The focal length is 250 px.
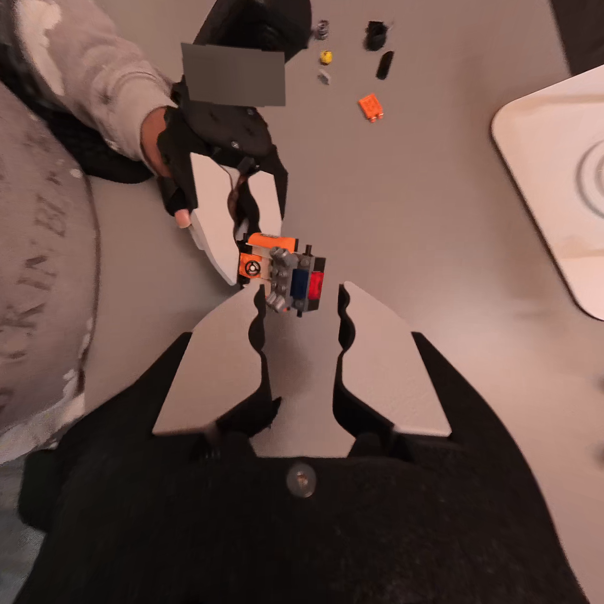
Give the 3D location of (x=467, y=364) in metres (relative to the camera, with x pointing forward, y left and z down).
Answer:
(0.235, -0.153, 0.058)

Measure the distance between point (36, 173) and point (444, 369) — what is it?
387 millimetres

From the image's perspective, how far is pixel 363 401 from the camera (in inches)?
2.69

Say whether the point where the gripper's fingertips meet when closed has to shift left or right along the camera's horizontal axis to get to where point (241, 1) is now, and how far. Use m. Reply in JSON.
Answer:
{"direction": "left", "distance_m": 0.031}

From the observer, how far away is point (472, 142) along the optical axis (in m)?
0.257

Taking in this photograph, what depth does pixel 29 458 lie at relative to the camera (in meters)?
0.355

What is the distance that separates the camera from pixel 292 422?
10.02 inches

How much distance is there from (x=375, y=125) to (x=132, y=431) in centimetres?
33.2

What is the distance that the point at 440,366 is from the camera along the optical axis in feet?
0.260

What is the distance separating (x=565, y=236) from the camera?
0.754 feet

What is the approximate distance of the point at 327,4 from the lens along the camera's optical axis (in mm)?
302

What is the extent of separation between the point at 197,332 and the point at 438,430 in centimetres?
8.1

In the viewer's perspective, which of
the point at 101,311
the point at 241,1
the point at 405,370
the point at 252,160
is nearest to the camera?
the point at 405,370

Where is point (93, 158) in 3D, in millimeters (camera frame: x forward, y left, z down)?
(310, 256, -176)

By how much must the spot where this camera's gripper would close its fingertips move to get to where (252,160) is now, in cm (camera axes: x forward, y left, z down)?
(6.0, 4.0, -10.6)

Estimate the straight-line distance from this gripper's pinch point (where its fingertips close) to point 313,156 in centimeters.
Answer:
20.8

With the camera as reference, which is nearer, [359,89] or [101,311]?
[359,89]

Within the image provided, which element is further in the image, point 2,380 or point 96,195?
point 96,195

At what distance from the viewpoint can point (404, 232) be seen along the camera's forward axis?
258 mm

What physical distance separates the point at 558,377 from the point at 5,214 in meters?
0.505

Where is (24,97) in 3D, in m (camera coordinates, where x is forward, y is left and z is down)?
(0.299, 0.328, -0.242)

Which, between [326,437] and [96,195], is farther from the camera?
[96,195]

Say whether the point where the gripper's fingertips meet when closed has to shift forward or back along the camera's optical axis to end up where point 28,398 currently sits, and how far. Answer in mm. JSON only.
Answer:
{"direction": "forward", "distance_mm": 99}

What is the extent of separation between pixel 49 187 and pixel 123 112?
11.5 cm

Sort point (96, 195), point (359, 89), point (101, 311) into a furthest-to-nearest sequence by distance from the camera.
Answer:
point (96, 195) → point (101, 311) → point (359, 89)

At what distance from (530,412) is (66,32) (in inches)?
22.13

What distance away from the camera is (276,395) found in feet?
0.854
